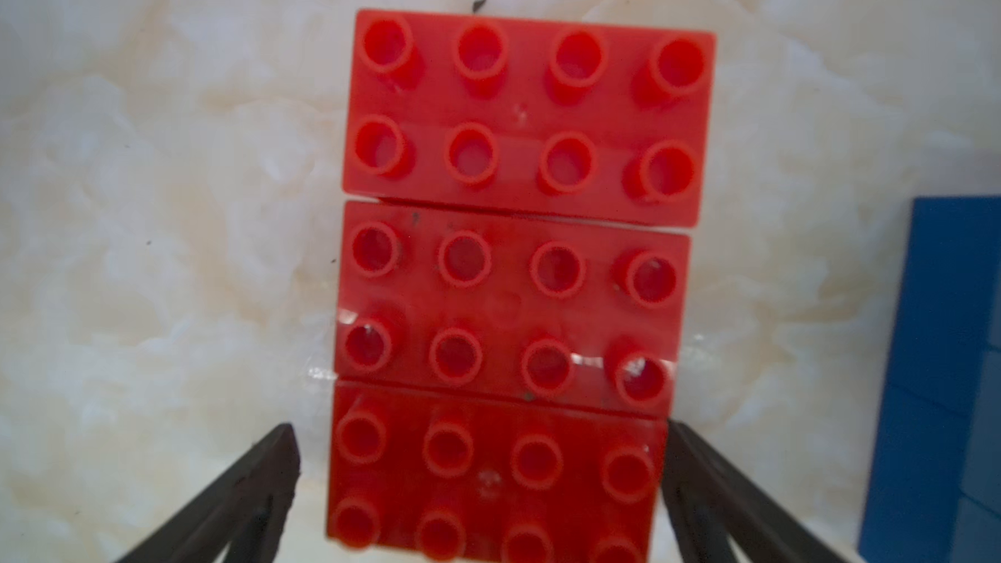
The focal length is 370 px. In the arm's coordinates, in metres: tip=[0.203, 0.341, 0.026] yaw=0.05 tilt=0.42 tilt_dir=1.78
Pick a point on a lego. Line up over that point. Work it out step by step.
Lego: at (509, 115)
Where the gripper would land: (483, 454)
Gap right in the picture ~ 0.005 m
Gap up in the picture ~ 0.073 m
Picture right, in the arm's axes = (cos(yaw), sin(yaw)) = (cos(0.05), sin(0.05)) = (0.999, 0.050)
Picture up, in the arm's axes = (-sin(yaw), cos(yaw)) = (-0.050, 0.999)
Move = gap right * picture right + gap up * picture up = 0.005 * (0.999, 0.050) + 0.073 * (-0.050, 0.999) = (0.001, 0.073) m
New position = tip + move = (0.203, 0.341) + (0.001, 0.073) = (0.204, 0.414) m
Length of the move = sqrt(0.001**2 + 0.073**2) = 0.073 m
Lined up before the move (within 0.02 m)? 0.073 >= 0.02, so no
